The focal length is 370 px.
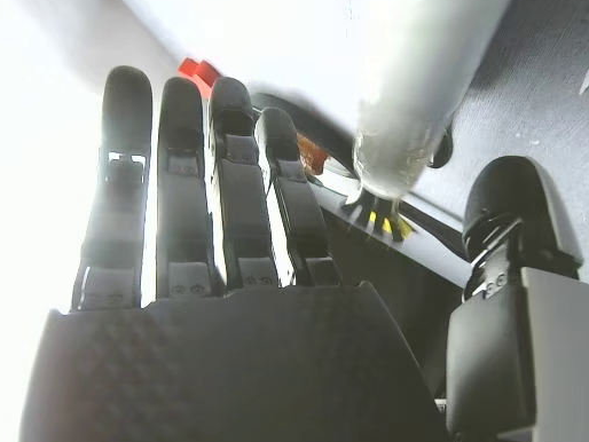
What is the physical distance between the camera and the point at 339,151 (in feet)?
0.983

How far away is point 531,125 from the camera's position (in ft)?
0.484

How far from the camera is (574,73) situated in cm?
11.2

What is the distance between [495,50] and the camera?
0.413ft

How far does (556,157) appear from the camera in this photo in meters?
0.156

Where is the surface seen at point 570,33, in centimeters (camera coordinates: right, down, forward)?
(8.1, -5.6, 10.1)

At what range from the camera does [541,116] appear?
0.456 feet

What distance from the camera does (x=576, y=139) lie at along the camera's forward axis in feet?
0.449

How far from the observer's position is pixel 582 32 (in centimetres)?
9.8

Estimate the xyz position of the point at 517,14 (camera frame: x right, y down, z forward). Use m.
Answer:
(0.068, -0.064, 0.108)

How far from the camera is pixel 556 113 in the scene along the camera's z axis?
133 mm

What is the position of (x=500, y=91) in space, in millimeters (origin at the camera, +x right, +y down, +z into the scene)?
(82, -52, 142)
